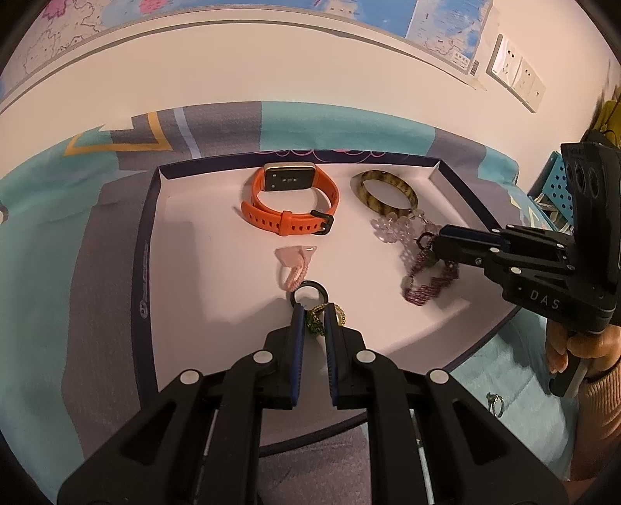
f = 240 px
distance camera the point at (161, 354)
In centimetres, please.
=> 9.0 centimetres or so.
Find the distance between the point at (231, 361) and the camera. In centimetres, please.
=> Approximately 10.7 centimetres.
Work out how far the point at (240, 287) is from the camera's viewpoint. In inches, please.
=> Estimated at 5.2 inches.
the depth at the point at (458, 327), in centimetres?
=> 14.3 centimetres.
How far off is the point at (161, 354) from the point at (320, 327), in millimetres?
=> Straight line: 85 millimetres.
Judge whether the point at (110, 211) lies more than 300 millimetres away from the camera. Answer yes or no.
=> no
